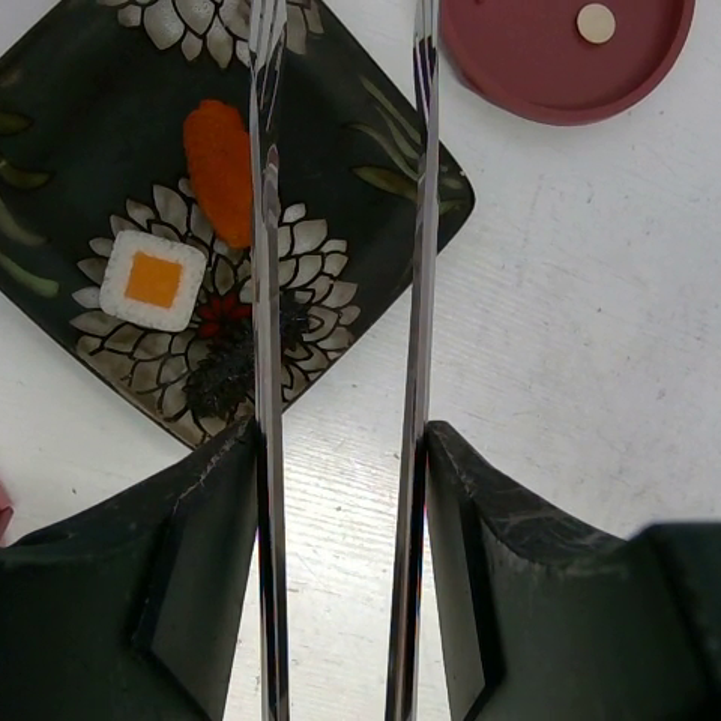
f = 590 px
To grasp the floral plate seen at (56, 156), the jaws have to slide left.
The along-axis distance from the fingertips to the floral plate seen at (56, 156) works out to 15.9 cm.
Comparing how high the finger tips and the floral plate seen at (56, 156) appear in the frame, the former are lower.
